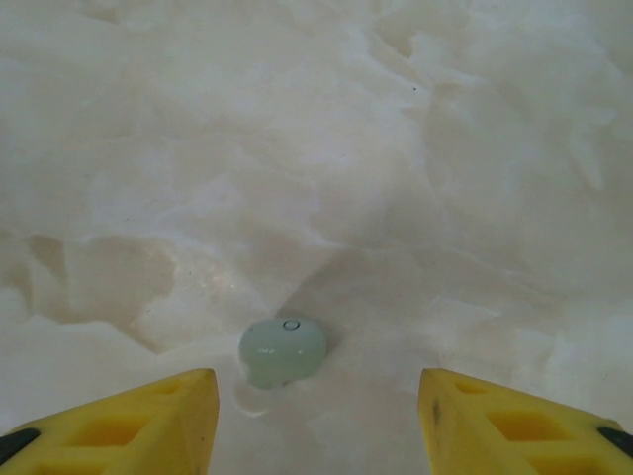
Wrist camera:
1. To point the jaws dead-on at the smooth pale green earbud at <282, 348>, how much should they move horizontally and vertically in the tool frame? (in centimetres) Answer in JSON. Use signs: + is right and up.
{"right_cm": -0.9, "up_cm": 0.9}
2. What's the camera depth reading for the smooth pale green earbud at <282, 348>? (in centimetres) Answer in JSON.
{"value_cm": 9.4}
